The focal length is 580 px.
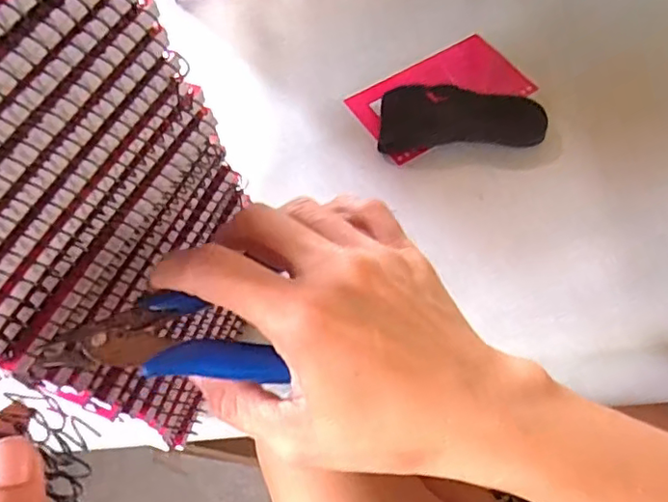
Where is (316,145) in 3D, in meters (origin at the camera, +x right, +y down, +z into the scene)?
(-0.012, -0.078, 0.429)

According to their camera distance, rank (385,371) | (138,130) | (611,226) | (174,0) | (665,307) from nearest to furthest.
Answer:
1. (385,371)
2. (138,130)
3. (665,307)
4. (611,226)
5. (174,0)

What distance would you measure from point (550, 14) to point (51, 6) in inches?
16.35

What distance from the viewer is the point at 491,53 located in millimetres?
455

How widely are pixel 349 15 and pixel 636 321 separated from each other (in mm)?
336

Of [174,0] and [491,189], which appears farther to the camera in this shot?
[174,0]

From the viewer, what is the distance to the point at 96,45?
0.193 meters

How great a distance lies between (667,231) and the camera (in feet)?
1.180

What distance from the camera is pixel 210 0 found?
52.1 cm

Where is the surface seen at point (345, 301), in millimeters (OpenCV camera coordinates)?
(4, 16, 185)

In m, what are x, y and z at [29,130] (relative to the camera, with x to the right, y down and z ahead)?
(-0.090, -0.036, 0.179)

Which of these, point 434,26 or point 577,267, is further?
point 434,26

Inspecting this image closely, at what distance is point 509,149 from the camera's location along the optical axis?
403mm

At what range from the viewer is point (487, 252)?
1.207ft

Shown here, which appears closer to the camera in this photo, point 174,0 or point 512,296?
point 512,296

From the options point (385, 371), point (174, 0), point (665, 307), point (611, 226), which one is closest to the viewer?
point (385, 371)

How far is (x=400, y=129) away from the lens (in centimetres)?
40.8

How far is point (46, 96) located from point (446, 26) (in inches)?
14.80

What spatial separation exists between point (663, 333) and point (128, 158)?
0.969ft

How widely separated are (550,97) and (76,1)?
0.345 m

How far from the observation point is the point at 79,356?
19.6 centimetres

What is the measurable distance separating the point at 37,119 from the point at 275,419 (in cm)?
12.0

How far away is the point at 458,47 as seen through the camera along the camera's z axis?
46.4 centimetres
